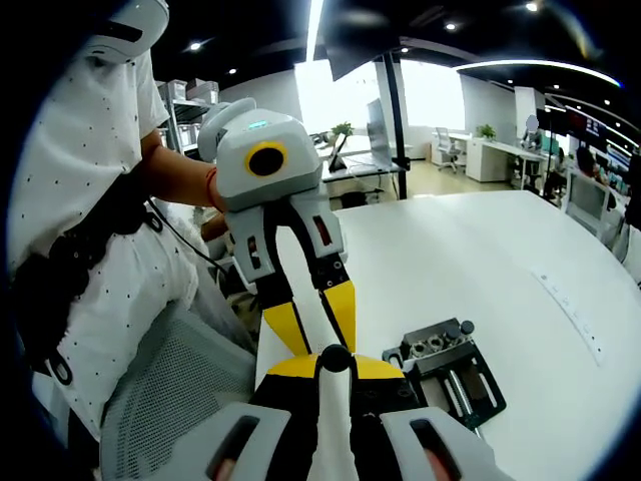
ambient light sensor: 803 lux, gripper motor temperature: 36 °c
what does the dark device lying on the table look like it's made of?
it looks like it's made mostly of metal.
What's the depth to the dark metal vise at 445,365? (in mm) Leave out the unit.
194
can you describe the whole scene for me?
a person in white dotted clothes stands by a white table, holding a grey gripper with yellow tips, while another similar gripper reaches in from the bottom. a dark metal device sits on the table. behind them is a bright office with desks, chairs, green plants and ceiling lights.
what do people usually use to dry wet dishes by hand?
a dish towel
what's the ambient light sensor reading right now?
the ambient light sensor reads 803 lux.
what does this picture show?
a wide-angle view of a white table in an office, with two grey grippers with yellow tips and a dark metal device on the table, and a person in white clothes on the left.
